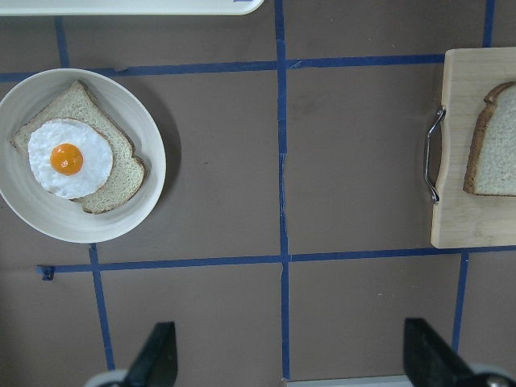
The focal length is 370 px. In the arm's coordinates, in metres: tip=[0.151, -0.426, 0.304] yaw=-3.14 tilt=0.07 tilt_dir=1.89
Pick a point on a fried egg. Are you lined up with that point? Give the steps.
Fried egg: at (70, 157)
Where the gripper would land: (263, 195)
Offset right in the image ~ -0.215 m
Offset up in the image ~ 0.054 m
Image right, in the arm's axes = (cos(yaw), sin(yaw)) = (cos(-3.14), sin(-3.14)) = (-1.000, -0.002)
Image up, in the arm's axes = (-sin(yaw), cos(yaw)) = (0.002, -1.000)
Move = offset right * image right + offset up * image up = -0.215 * (-1.000, -0.002) + 0.054 * (0.002, -1.000) = (0.215, -0.054) m
Goal = tip + move = (0.151, -0.426) + (0.215, -0.054) = (0.366, -0.480) m
Length of the move = sqrt(0.215**2 + (-0.054)**2) = 0.222 m
Lined up (within 0.02 m)? 0.222 >= 0.02, so no
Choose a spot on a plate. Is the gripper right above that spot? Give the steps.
Plate: at (60, 218)
Where the gripper would land: (263, 195)
Offset right in the image ~ -0.247 m
Offset up in the image ~ -0.020 m
Image right, in the arm's axes = (cos(yaw), sin(yaw)) = (cos(-3.14), sin(-3.14)) = (-1.000, -0.002)
Image up, in the arm's axes = (-sin(yaw), cos(yaw)) = (0.002, -1.000)
Move = offset right * image right + offset up * image up = -0.247 * (-1.000, -0.002) + (-0.020) * (0.002, -1.000) = (0.247, 0.020) m
Goal = tip + move = (0.151, -0.426) + (0.247, 0.020) = (0.398, -0.406) m
Length of the move = sqrt(0.247**2 + 0.020**2) = 0.248 m
Lined up (within 0.02 m)? 0.248 >= 0.02, so no
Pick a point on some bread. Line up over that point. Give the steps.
Bread: at (489, 176)
Where the gripper would land: (263, 195)
Offset right in the image ~ 0.265 m
Offset up in the image ~ 0.021 m
Image right, in the arm's axes = (cos(yaw), sin(yaw)) = (cos(-3.14), sin(-3.14)) = (-1.000, -0.002)
Image up, in the arm's axes = (-sin(yaw), cos(yaw)) = (0.002, -1.000)
Move = offset right * image right + offset up * image up = 0.265 * (-1.000, -0.002) + 0.021 * (0.002, -1.000) = (-0.265, -0.022) m
Goal = tip + move = (0.151, -0.426) + (-0.265, -0.022) = (-0.114, -0.448) m
Length of the move = sqrt((-0.265)**2 + (-0.022)**2) = 0.266 m
Already lined up (within 0.02 m)? 0.266 >= 0.02, so no
